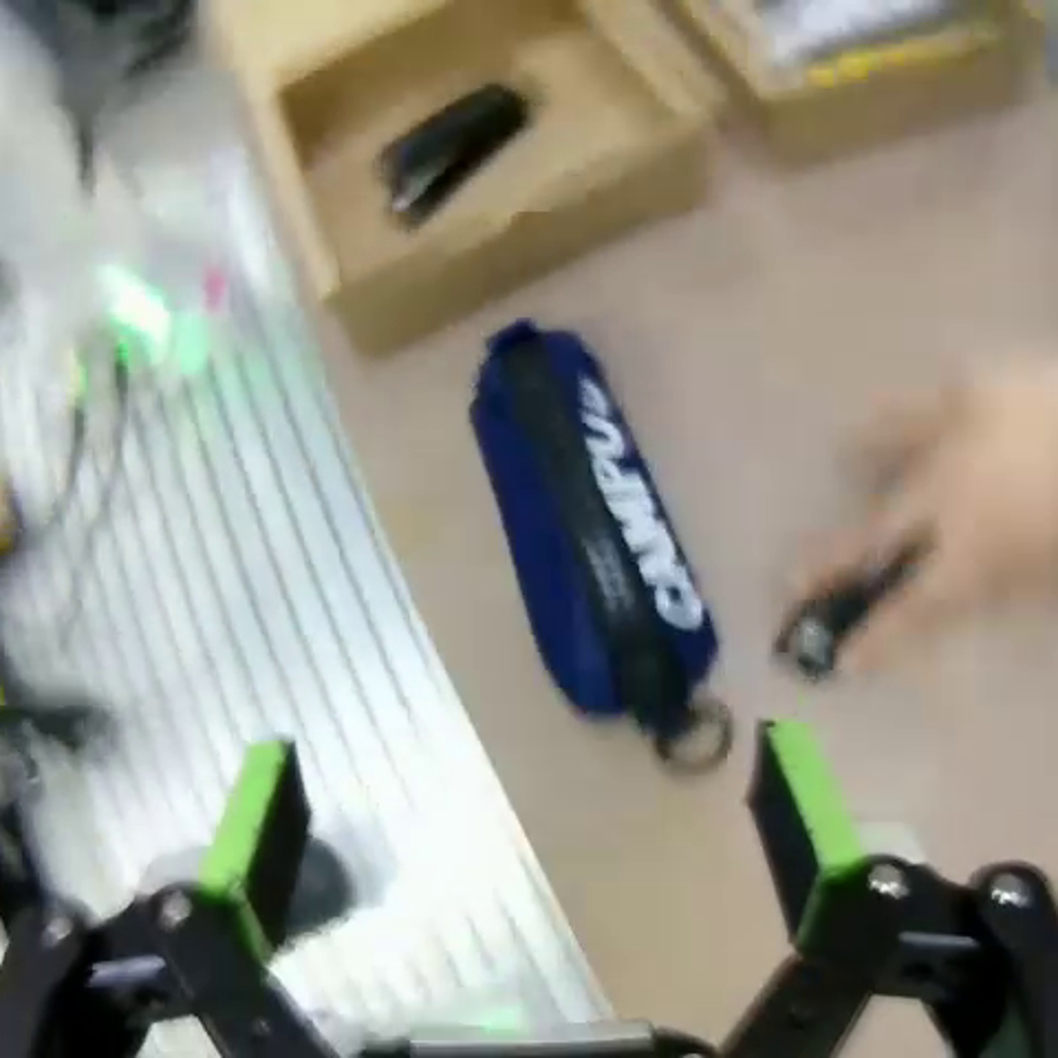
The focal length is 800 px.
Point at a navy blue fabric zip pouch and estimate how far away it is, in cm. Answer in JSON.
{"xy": [620, 616], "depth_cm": 36.8}
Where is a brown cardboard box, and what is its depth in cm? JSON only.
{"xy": [869, 98], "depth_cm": 40.0}
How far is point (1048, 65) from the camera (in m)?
0.422
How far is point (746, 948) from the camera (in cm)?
39.4
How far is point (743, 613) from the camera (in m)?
0.427
